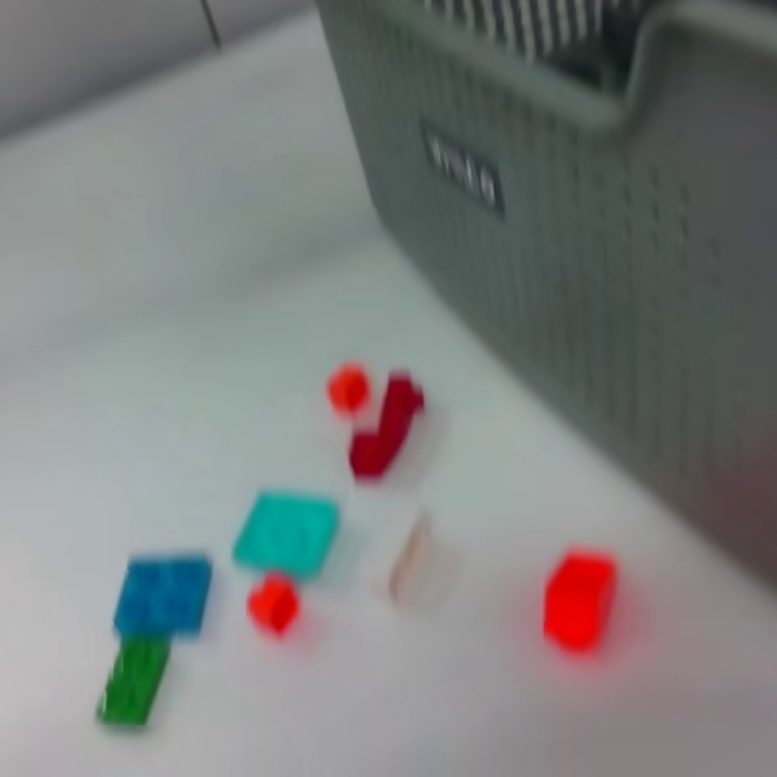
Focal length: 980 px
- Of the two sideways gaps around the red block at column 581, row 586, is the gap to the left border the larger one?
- Yes.
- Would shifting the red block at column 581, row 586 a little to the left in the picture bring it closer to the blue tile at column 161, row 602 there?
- Yes.
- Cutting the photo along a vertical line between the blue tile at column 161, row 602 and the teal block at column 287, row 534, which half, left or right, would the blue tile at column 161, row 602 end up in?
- Left.
